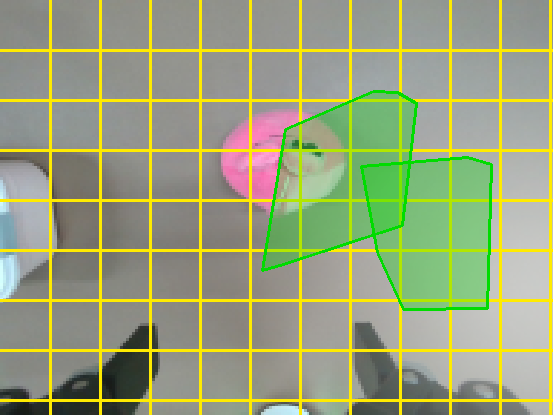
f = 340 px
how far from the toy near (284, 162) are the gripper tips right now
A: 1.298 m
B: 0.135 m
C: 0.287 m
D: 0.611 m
C
